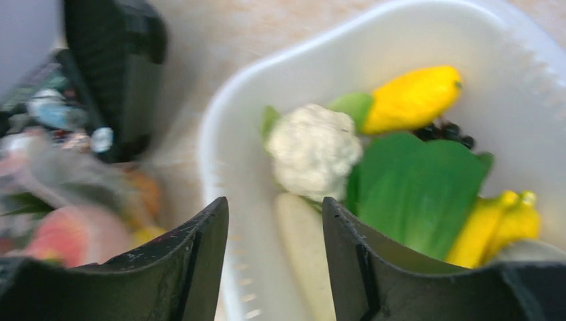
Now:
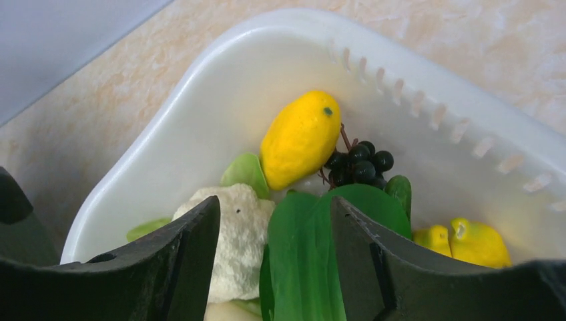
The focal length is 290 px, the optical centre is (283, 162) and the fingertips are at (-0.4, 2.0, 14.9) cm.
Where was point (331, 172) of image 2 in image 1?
[421, 135]
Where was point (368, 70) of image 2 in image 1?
[531, 60]
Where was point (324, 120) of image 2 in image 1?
[452, 90]
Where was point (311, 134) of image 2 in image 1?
[436, 96]
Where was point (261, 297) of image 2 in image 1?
[348, 194]
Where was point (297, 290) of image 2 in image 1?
[391, 193]
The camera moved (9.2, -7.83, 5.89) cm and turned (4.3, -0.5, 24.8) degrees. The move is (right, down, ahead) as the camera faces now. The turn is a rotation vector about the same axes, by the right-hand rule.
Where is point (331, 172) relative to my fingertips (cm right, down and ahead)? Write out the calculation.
Same point in image 1: (421, 135)
Lens distortion: small
Without the rotation = (421, 135) rotated by (-4.3, 0.5, -24.8) degrees = (403, 101)
Disparity in x = 403 - 331 = 72 px
Pixels from centre = 403 - 283 = 120 px
Depth = (focal length * move right - pixels from centre * move ahead) / disparity = (290 * 9.2 - 120 * 5.89) / 72 = (2668 - 706.8) / 72 = 1961.2 / 72 = 27.2 cm
Right of the camera = (x - centre x) * depth / focal length = (331 - 283) * 27.2 / 290 = 4.5 cm
Down from the camera = (y - centre y) * depth / focal length = (172 - 162) * 27.2 / 290 = 0.9 cm
From the fingertips = (right, down, depth) - fingertips = (4.5, 0.9, 27.2) - (-0.4, 2.0, 14.9) = (4.9, -1.1, 12.3) cm
If I closed now, would that point be between the fingertips? no
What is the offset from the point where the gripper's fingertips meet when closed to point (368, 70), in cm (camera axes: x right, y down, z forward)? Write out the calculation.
Same point in image 1: (531, 60)
Lens distortion: small
Without the rotation = (531, 60) rotated by (-4.3, 0.5, -24.8) degrees = (467, -9)
Disparity in x = 467 - 368 = 99 px
Pixels from centre = 467 - 283 = 184 px
Depth = (focal length * move right - pixels from centre * move ahead) / disparity = (290 * 9.2 - 184 * 5.89) / 99 = (2668 - 1083.76) / 99 = 1584.24 / 99 = 16.0 cm
Right of the camera = (x - centre x) * depth / focal length = (368 - 283) * 16.0 / 290 = 4.7 cm
Down from the camera = (y - centre y) * depth / focal length = (70 - 162) * 16.0 / 290 = -5.1 cm
From the fingertips = (right, down, depth) - fingertips = (4.7, -5.1, 16.0) - (-0.4, 2.0, 14.9) = (5.1, -7.1, 1.1) cm
If I closed now, would that point be between the fingertips? no
